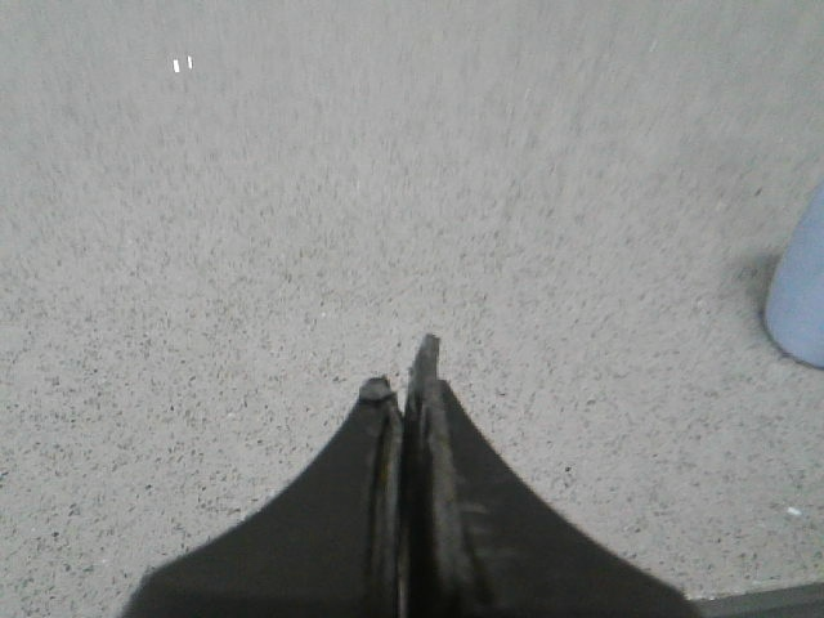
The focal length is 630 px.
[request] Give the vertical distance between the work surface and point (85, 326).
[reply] 0.0cm.
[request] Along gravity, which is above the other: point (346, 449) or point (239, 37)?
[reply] Point (346, 449).
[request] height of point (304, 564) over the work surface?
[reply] 23.1cm.
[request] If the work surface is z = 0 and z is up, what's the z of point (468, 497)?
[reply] 21.8cm.
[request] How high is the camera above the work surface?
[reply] 29.5cm.
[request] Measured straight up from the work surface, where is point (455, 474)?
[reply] 21.5cm.
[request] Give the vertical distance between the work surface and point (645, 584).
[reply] 22.9cm.
